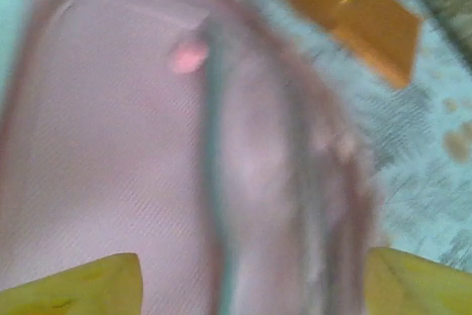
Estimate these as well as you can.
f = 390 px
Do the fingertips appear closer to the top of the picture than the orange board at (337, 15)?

no

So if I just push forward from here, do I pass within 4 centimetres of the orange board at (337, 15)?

no

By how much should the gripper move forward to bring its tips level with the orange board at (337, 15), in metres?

around 0.357 metres

